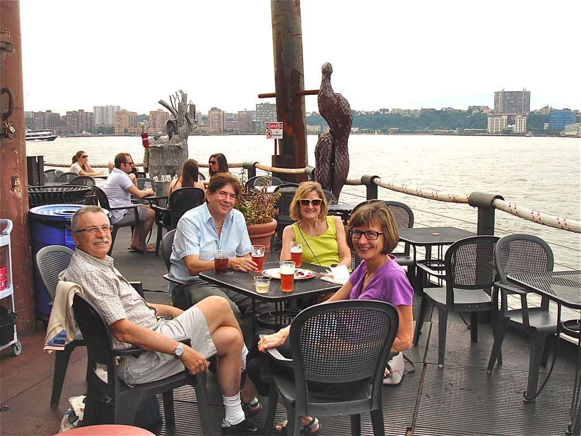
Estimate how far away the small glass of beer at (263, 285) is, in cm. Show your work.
Opposite edges: (262, 275), (262, 294)
Actual size ≈ 10.1 cm
Size in the image = 294 - 275 = 19 px
Focal length ≈ 570 px
Depth = focal length × actual size / size in the image = 570 × 10.1 / 19 = 303.0 cm
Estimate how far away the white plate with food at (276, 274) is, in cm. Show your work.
Opposite edges: (262, 272), (316, 274)
Actual size ≈ 32.2 cm
Size in the image = √((316 - 262)² + (274 - 272)²) = 54 px
Depth = focal length × actual size / size in the image = 570 × 32.2 / 54 = 339.9 cm
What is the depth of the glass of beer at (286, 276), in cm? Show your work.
Opposite edges: (286, 260), (288, 292)
Actual size ≈ 16.8 cm
Size in the image = √((288 - 286)² + (292 - 260)²) = 32 px
Depth = focal length × actual size / size in the image = 570 × 16.8 / 32 = 299.2 cm
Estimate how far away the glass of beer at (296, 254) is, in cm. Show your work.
Opposite edges: (296, 241), (296, 267)
Actual size ≈ 16.5 cm
Size in the image = 267 - 241 = 26 px
Depth = focal length × actual size / size in the image = 570 × 16.5 / 26 = 361.7 cm
